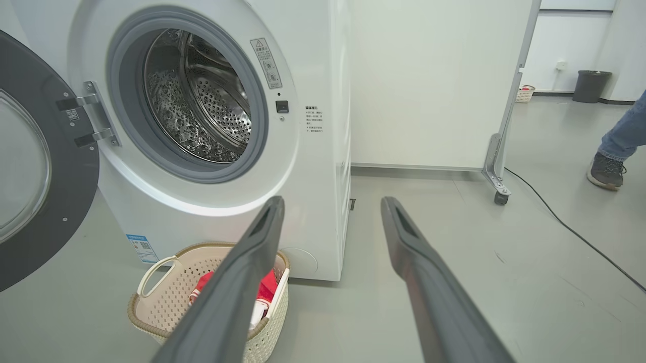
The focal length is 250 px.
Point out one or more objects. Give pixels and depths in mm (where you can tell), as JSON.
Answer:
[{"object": "dark bin", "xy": [590, 85], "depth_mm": 2387}, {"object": "black cable", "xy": [569, 228]}]

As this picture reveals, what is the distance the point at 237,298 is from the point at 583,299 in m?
0.863

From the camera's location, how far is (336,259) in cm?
60.0

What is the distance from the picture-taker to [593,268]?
0.642 metres

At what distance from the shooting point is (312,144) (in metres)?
0.448

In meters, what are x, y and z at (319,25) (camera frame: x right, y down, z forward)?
(-0.005, -0.258, 0.355)

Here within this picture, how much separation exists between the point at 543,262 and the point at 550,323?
21.6 centimetres

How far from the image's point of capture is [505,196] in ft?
2.990

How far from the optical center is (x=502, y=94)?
0.889 m

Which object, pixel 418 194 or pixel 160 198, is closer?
pixel 160 198

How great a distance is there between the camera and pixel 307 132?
17.26 inches

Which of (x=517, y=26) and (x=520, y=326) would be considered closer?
(x=520, y=326)

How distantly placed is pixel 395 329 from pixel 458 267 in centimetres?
27.9

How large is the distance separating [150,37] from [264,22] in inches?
10.06

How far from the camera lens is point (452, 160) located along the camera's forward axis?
104.7cm

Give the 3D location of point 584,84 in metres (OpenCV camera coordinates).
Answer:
(2.764, -1.234, 2.411)

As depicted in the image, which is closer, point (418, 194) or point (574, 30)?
point (418, 194)

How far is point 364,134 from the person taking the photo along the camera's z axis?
1057mm
